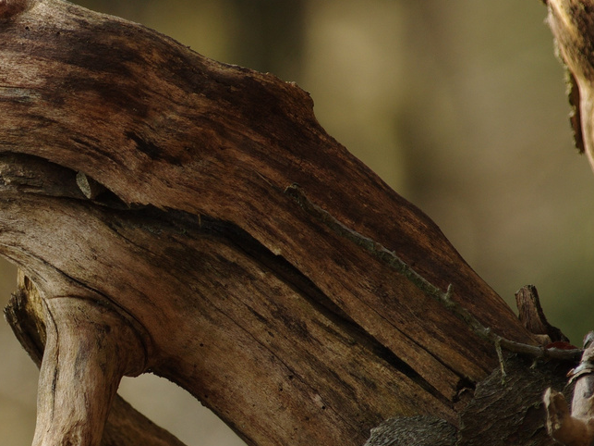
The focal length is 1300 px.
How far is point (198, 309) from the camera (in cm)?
84.1
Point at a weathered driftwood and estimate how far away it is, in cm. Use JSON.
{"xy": [158, 218], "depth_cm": 82.0}
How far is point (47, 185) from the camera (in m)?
0.82
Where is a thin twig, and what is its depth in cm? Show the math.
Position in the image: (428, 284)
Opposite edges: (286, 191), (576, 359)
Size in the image = sqrt((576 - 286)^2 + (359 - 191)^2) = 335 px
Physical size: about 19.5 cm
Depth = focal length * physical size / size in the image = 1300 * 19.5 / 335 = 75.7 cm
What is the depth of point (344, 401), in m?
0.82
